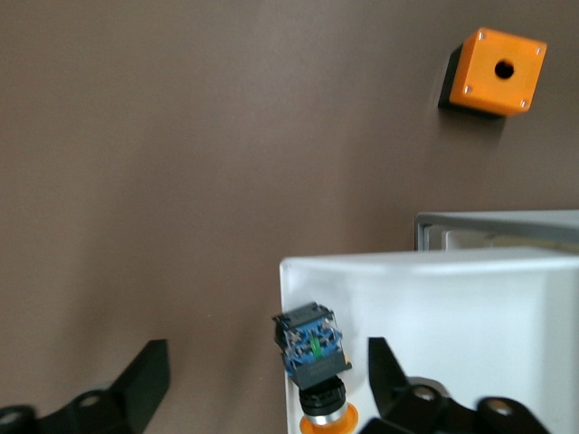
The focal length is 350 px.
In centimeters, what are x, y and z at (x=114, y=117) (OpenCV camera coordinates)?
(-22.3, -12.8, 43.7)

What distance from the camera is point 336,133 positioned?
44.4cm

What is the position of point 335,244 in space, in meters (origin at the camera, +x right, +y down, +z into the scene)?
(0.057, 0.034, 0.458)

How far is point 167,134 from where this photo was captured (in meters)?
0.441

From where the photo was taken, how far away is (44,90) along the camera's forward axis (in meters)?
0.433

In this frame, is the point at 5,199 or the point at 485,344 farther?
the point at 5,199

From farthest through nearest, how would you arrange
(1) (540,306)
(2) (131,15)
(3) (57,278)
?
(3) (57,278) → (2) (131,15) → (1) (540,306)

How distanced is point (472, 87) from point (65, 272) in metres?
0.543

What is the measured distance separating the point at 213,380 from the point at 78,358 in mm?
182

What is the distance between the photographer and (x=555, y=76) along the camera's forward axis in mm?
442

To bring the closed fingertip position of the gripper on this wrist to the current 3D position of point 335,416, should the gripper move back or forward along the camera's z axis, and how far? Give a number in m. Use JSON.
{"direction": "forward", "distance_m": 0.043}

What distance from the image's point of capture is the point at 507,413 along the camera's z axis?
0.304ft

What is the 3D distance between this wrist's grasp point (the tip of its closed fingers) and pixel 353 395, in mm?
117

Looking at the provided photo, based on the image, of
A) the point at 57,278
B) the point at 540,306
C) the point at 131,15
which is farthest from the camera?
the point at 57,278

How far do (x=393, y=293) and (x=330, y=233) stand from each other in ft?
0.731

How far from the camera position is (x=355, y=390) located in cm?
24.5

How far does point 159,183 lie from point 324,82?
0.245 meters

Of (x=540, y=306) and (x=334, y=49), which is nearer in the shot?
(x=540, y=306)

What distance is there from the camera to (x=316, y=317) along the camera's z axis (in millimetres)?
210

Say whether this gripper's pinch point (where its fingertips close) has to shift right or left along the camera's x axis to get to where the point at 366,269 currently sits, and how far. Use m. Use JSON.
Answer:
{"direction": "right", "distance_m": 0.061}

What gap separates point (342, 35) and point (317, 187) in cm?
19.1

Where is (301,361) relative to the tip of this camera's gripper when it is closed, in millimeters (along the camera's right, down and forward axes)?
(17, 25, 43)

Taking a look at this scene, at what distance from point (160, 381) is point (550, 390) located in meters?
0.274

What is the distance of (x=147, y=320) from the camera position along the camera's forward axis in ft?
1.515

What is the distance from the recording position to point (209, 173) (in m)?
0.446

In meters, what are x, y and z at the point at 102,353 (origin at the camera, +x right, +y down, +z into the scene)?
(-0.253, 0.182, 0.465)

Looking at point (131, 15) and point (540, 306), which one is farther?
point (131, 15)
